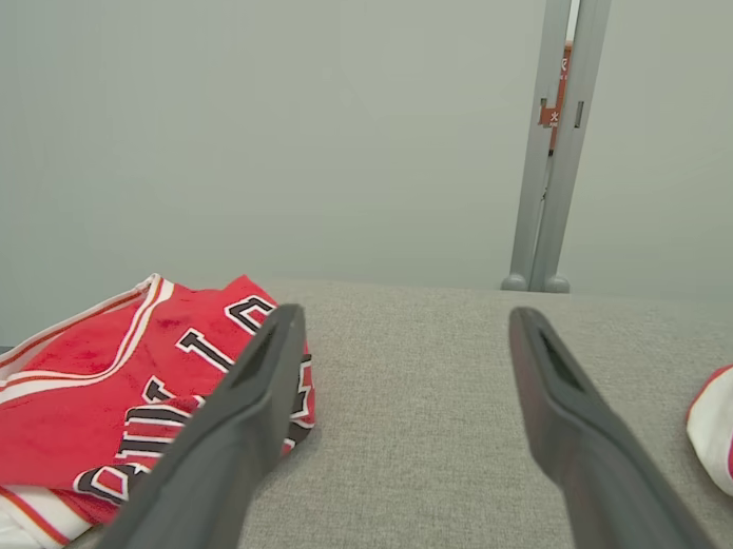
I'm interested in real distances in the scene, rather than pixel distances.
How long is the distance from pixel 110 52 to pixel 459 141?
0.475m

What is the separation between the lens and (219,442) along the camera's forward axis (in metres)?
0.073

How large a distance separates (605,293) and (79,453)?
745mm

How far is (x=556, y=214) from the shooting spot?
745 millimetres

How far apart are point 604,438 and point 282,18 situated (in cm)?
70.0

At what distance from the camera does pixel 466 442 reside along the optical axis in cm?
28.5

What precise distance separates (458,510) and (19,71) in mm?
788

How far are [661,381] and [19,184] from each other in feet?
2.818

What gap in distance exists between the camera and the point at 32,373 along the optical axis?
0.979ft

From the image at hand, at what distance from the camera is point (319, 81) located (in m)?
0.691

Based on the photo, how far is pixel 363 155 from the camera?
0.728 m

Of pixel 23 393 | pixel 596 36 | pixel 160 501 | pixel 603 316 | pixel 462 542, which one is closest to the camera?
pixel 160 501

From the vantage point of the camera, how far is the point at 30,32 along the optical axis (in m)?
0.684

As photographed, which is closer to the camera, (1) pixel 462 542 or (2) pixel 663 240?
(1) pixel 462 542

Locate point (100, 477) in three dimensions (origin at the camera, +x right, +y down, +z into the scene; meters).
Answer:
(-0.120, 0.092, 0.231)

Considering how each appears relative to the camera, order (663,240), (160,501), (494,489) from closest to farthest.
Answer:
(160,501)
(494,489)
(663,240)

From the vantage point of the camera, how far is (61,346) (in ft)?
1.140

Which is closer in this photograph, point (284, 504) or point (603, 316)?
point (284, 504)

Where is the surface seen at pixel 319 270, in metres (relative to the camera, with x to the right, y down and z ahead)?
(-0.072, -0.006, 0.803)

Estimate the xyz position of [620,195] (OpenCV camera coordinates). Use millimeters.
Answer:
(363, -113, 723)

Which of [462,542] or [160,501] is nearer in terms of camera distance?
[160,501]

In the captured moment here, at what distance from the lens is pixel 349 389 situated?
0.329 metres

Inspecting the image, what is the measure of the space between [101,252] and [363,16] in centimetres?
52.2
